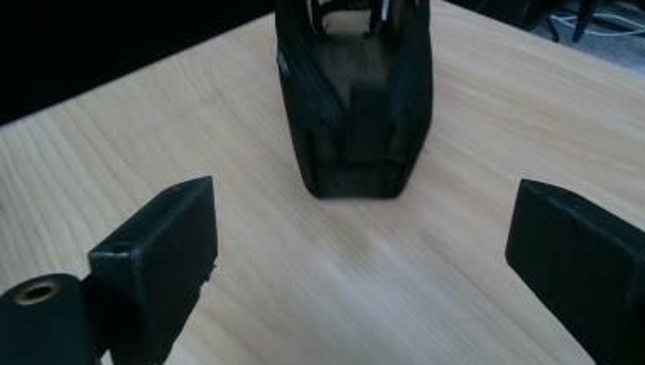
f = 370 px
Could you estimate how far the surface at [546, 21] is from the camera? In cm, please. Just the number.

148.8

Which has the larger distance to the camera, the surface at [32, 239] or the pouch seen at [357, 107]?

surface at [32, 239]

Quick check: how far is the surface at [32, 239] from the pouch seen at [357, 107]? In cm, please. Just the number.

19.5

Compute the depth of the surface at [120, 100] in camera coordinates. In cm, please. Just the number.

28.7

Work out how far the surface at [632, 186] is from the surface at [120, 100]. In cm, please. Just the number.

36.1

